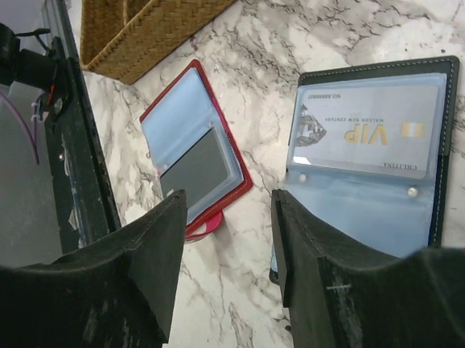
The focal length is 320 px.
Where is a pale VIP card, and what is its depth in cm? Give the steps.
Pixel: (365, 128)
Opposite edges: (297, 116), (431, 132)
Span in the image = √((431 − 297)² + (132 − 116)²) = 135 px
Real span ≈ 8.7 cm
Depth = focal length × real span / span in the image = 320 × 8.7 / 135 = 20.6 cm
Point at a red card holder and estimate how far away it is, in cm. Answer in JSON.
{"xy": [210, 219], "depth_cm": 28.1}
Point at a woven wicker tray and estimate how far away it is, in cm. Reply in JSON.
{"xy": [129, 30], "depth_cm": 32.0}
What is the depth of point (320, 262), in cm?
6.8
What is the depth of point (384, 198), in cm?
18.5
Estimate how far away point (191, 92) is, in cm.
31.7
